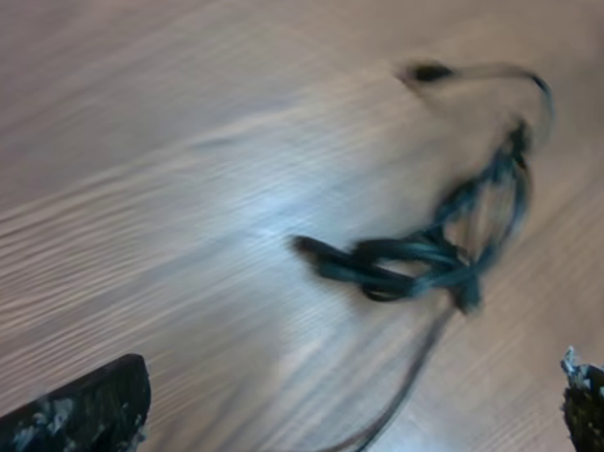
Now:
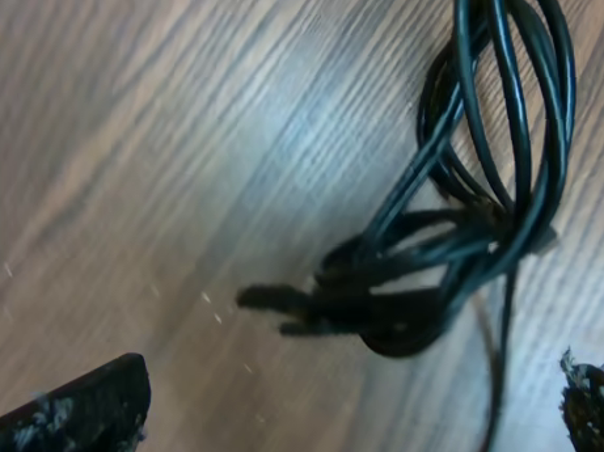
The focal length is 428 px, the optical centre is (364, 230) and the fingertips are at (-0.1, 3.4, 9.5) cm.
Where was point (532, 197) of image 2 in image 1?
[490, 252]
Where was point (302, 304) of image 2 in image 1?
[333, 257]
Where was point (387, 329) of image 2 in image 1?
[378, 285]
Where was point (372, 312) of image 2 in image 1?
[372, 272]
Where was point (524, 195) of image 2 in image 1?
[486, 251]
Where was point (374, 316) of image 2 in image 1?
[372, 274]
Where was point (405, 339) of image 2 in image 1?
[393, 293]
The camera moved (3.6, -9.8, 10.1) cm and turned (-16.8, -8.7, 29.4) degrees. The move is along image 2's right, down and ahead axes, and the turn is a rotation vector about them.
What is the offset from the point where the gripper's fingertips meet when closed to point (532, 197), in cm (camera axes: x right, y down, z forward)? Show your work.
In image 1: (490, 252)
Lens distortion: small
Corrected for the turn = (490, 252) rotated by (16.8, 8.7, -29.4) degrees = (531, 36)
Parallax in y = 36 - 197 = -161 px
Pixels from centre = 36 - 230 = -194 px
Depth = (focal length × move down - pixels from centre × move ahead) / parallax = (428 × (-9.8) - (-194) × 10.1) / (-161) = (-4194.4 - (-1959.4)) / (-161) = -2235 / (-161) = 13.9 cm
Right of the camera = (x - centre x) × depth / focal length = (532 - 364) × 13.9 / 428 = 5.5 cm
Down from the camera = (y - centre y) × depth / focal length = (197 - 230) × 13.9 / 428 = -1.1 cm
Offset = (right, down, depth) - fingertips = (5.5, -1.1, 13.9) - (-0.1, 3.4, 9.5) = (5.6, -4.5, 4.4) cm
Between the fingers? no
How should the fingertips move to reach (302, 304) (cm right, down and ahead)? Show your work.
In image 1: (333, 257)
Lens distortion: small
Corrected for the turn = (333, 257) rotated by (16.8, 8.7, -29.4) degrees = (381, 130)
Parallax in y = 130 - 304 = -174 px
Pixels from centre = 130 - 230 = -100 px
Depth = (focal length × move down - pixels from centre × move ahead) / parallax = (428 × (-9.8) - (-100) × 10.1) / (-174) = (-4194.4 - (-1010)) / (-174) = -3184.4 / (-174) = 18.3 cm
Right of the camera = (x - centre x) × depth / focal length = (302 - 364) × 18.3 / 428 = -2.7 cm
Down from the camera = (y - centre y) × depth / focal length = (304 - 230) × 18.3 / 428 = 3.2 cm
Offset = (right, down, depth) - fingertips = (-2.7, 3.2, 18.3) - (-0.1, 3.4, 9.5) = (-2.6, -0.2, 8.8) cm
Between the fingers? no
